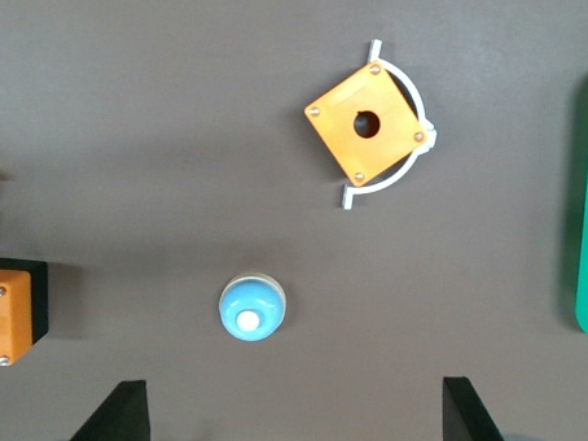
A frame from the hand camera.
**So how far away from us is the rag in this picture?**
I don't see a rag.

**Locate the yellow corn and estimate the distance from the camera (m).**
I don't see any yellow corn in this image.

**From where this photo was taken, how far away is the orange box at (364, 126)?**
0.409 m.

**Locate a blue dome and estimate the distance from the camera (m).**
(254, 305), 0.468 m

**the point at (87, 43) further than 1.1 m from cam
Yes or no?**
No.

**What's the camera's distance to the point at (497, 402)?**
0.518 m.

